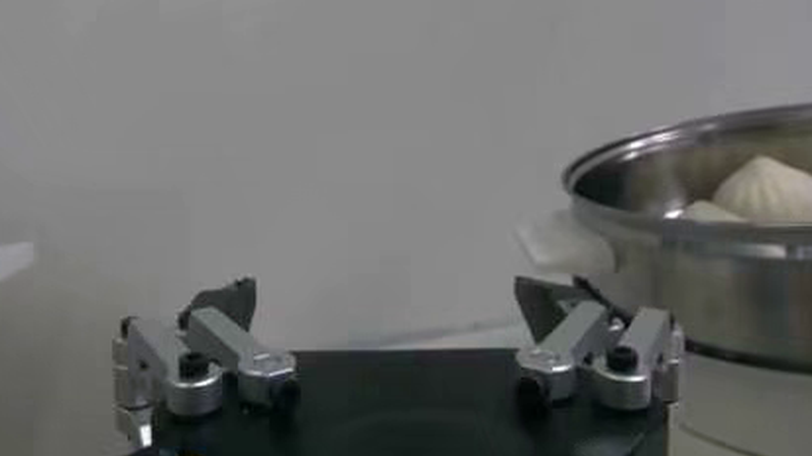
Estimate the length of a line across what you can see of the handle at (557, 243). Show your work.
Physical span ≈ 5.4 cm
Endpoints: (520, 243), (606, 243)
Span in pixels = 606 − 520 = 86 px
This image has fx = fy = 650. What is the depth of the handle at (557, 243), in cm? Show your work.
Depth = focal length × physical span / span in pixels = 650 × 5.4 / 86 = 40.8 cm
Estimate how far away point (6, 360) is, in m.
0.799
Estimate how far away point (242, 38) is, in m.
0.706
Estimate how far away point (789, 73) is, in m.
0.663
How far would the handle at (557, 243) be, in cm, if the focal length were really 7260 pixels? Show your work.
Depth = focal length × physical span / span in pixels = 7260 × 5.4 / 86 = 455.9 cm
